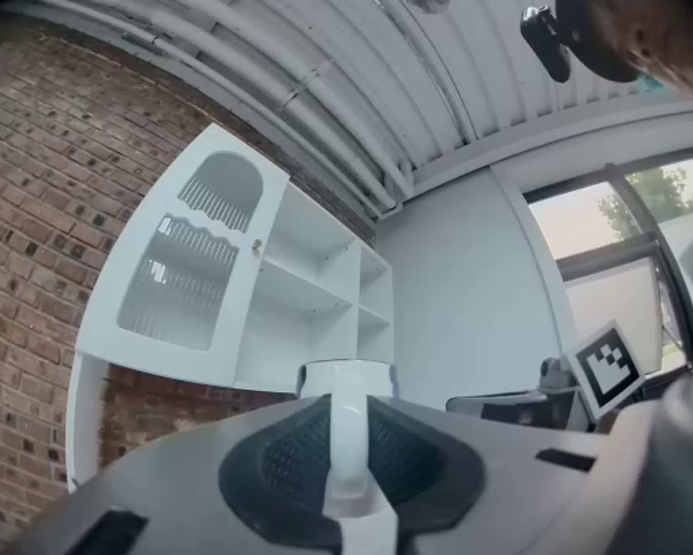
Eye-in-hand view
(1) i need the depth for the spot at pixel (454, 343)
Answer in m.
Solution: 1.018
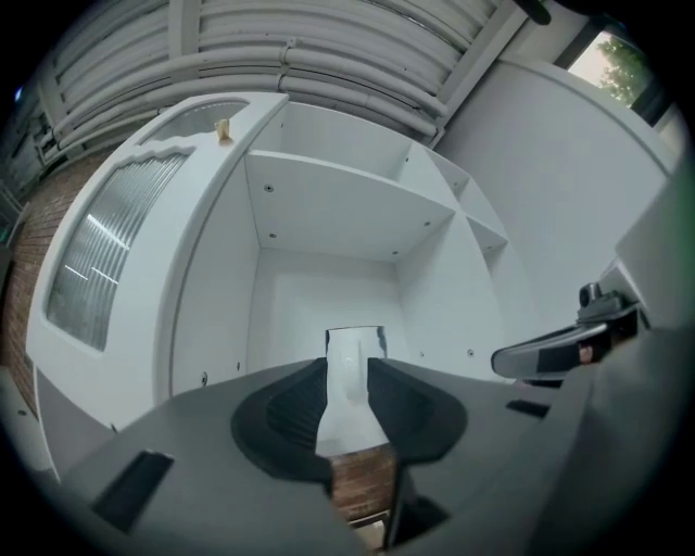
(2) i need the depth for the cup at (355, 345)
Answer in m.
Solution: 0.160
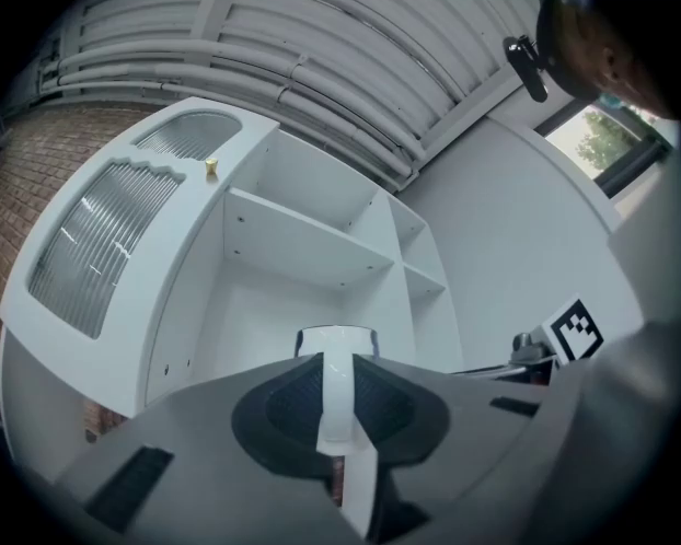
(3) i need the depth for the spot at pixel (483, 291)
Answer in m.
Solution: 0.678
